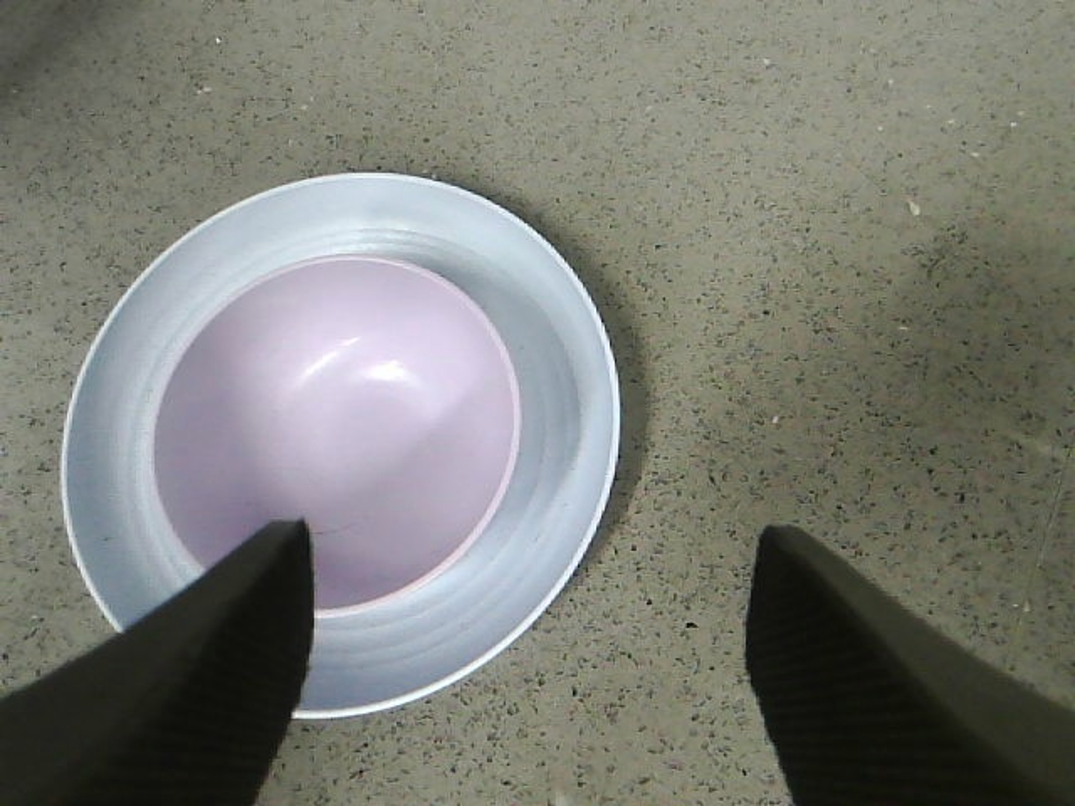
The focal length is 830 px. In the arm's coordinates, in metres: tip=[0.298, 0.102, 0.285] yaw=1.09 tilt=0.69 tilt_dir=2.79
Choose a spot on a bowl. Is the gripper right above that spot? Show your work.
Bowl: pixel (400, 633)
Spot straight below the gripper: (583, 620)
Gap right in the image ≈ -0.070 m
Gap up in the image ≈ -0.007 m
Image right, in the arm's axes = (cos(yaw), sin(yaw)) = (cos(1.09), sin(1.09)) = (0.462, 0.887)
Image up, in the arm's axes = (-sin(yaw), cos(yaw)) = (-0.887, 0.462)
Move = gap right × image right + gap up × image up = -0.070 × (0.462, 0.887) + (-0.007) × (-0.887, 0.462) = (-0.026, -0.065) m
New position = tip + move = (0.298, 0.102) + (-0.026, -0.065) = (0.272, 0.037) m
Length of the move = √((-0.026)² + (-0.065)²) = 0.070 m
Lined up (within 0.02 m)? 0.070 ≥ 0.02, so no
